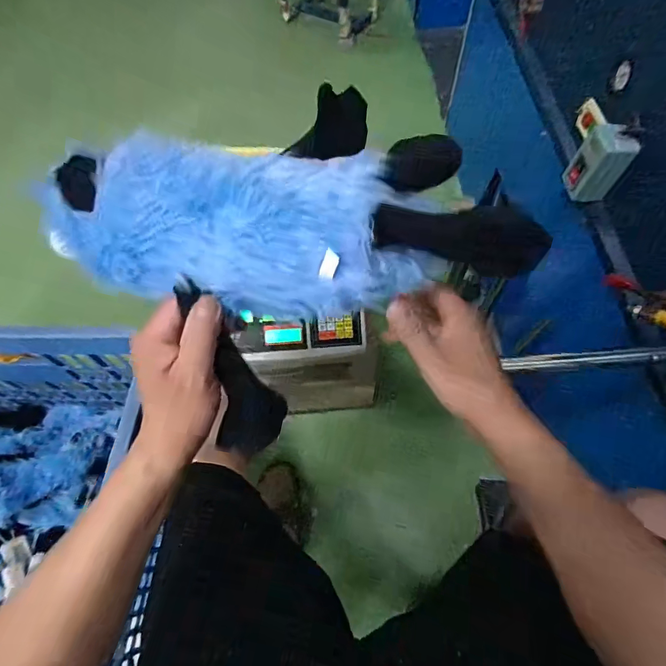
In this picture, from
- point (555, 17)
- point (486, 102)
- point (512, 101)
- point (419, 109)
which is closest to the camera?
point (555, 17)

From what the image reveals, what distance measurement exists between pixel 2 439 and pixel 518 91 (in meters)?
1.40

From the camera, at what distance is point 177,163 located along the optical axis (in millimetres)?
278

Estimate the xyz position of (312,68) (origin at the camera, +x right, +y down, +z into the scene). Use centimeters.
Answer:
(-10.2, -133.9, 205.8)

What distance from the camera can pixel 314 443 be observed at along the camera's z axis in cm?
98.9

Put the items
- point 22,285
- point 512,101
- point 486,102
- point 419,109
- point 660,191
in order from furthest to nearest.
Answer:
point 419,109
point 22,285
point 486,102
point 512,101
point 660,191

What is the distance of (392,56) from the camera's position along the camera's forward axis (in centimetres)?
190.7

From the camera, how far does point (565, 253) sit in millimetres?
734

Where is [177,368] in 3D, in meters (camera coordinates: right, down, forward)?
(-0.109, 0.025, 0.285)

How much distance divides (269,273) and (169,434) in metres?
0.14

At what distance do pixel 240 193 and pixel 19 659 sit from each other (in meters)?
0.35

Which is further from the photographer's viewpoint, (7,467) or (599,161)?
(7,467)

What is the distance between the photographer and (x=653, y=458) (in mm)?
556

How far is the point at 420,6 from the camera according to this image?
1.78m

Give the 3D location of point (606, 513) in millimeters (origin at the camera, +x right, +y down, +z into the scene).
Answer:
(196, 129, 291)

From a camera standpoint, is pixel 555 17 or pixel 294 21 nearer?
pixel 555 17

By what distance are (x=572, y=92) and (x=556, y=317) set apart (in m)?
0.41

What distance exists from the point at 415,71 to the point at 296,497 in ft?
6.38

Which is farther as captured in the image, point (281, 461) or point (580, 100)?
point (281, 461)

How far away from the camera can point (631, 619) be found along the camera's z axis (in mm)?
266

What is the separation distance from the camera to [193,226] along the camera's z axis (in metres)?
0.27

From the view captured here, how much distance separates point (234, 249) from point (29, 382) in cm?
96.2

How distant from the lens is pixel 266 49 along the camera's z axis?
214.6cm
